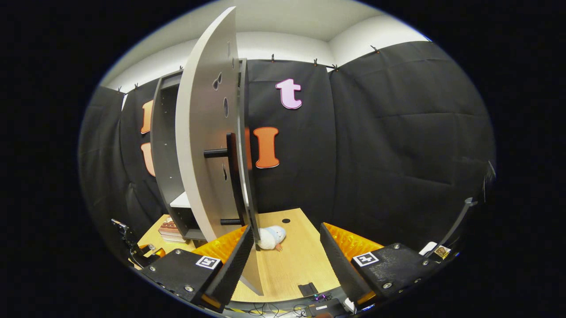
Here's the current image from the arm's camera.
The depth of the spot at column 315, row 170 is 44 centimetres.
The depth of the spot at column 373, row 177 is 32 centimetres.
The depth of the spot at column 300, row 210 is 41 centimetres.
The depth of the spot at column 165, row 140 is 19 centimetres.
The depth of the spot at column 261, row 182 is 41 centimetres.
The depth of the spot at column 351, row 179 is 39 centimetres.
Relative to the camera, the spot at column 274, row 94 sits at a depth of 38 centimetres.
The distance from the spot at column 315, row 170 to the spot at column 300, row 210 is 15 centimetres.
